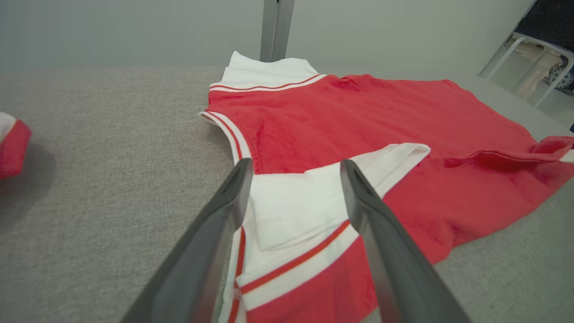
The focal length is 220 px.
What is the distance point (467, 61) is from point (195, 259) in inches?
49.01

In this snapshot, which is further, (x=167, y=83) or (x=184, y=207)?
(x=167, y=83)

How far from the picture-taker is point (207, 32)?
52.6cm

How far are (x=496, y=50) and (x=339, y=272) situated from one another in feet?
4.281

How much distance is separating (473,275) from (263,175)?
0.165 metres

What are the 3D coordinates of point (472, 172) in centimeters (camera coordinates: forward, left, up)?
(21.7, -18.9, -1.9)

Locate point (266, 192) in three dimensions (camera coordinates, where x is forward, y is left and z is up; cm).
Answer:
(14.3, 1.3, -2.5)

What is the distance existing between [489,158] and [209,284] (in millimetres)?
283

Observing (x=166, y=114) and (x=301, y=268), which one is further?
(x=166, y=114)

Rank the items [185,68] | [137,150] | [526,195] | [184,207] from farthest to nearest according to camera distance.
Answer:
[185,68] → [526,195] → [137,150] → [184,207]

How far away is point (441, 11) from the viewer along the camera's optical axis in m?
0.695

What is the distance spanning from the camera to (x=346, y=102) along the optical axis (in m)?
0.271

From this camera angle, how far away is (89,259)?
11.5 cm

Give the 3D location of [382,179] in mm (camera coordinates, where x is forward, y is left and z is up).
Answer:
(156, -68, -18)

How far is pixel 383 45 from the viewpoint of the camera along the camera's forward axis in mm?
718

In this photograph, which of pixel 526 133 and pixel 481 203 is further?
pixel 526 133

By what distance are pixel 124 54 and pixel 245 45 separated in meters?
0.285

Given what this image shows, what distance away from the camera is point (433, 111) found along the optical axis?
29.6 cm

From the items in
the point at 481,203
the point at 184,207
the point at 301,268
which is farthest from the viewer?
the point at 481,203

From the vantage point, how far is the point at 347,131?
0.224 m

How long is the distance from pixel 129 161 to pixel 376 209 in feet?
0.570

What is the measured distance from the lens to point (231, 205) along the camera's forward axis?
7.8 cm

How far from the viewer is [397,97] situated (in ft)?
1.002
